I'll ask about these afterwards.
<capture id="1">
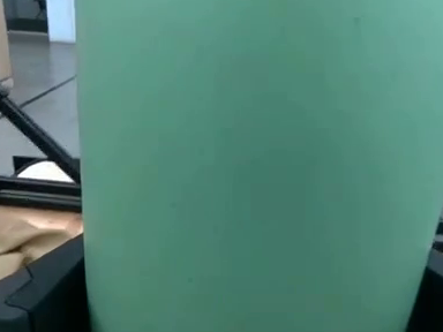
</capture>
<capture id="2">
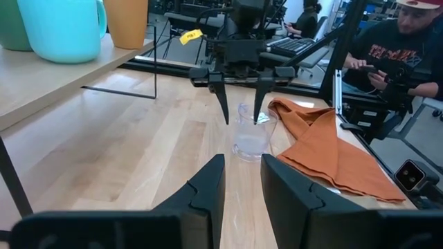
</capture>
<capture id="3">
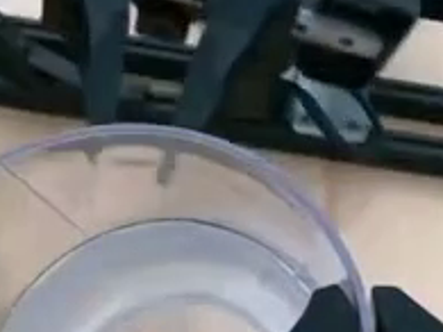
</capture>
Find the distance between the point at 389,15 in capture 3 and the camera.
The point at 389,15 in capture 3 has a depth from the camera of 278 mm.

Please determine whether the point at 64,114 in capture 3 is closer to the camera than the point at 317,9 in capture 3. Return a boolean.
false

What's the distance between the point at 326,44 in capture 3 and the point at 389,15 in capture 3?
Taking depth into account, the point at 326,44 in capture 3 and the point at 389,15 in capture 3 are 30 mm apart.

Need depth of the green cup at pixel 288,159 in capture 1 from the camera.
In camera coordinates, the green cup at pixel 288,159 in capture 1 has a depth of 50 mm.

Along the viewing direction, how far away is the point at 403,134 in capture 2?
Relative to the camera, the point at 403,134 in capture 2 sits at a depth of 2253 mm.

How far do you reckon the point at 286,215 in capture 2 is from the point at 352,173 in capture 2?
The direct distance between the point at 286,215 in capture 2 and the point at 352,173 in capture 2 works out to 410 mm.

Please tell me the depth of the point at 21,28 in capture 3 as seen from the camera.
Seen from the camera, the point at 21,28 in capture 3 lies at a depth of 518 mm.

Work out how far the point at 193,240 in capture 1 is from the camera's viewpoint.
The point at 193,240 in capture 1 is at a depth of 55 mm.

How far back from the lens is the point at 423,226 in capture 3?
Looking through the camera, the point at 423,226 in capture 3 is about 452 mm away.

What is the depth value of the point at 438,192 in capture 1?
From where the picture was taken, the point at 438,192 in capture 1 is about 63 mm away.

